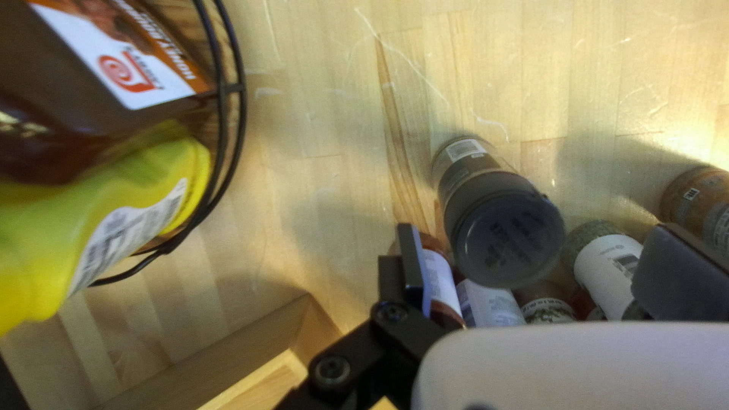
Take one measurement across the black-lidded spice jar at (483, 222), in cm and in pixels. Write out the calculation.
Real size ≈ 4.1 cm
Opposite edges: (453, 254), (525, 178)
Apparent size = √((525 − 453)² + (254 − 178)²) = 105 px
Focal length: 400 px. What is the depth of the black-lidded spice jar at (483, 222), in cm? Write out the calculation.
Depth = focal length × real size ÷ apparent size = 400 × 4.1 ÷ 105 = 15.6 cm
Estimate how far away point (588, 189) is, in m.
0.26
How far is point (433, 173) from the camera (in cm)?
25.4
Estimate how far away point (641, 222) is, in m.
0.26
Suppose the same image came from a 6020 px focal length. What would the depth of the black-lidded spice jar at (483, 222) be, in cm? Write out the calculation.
Depth = focal length × real size ÷ apparent size = 6020 × 4.1 ÷ 105 = 235.1 cm
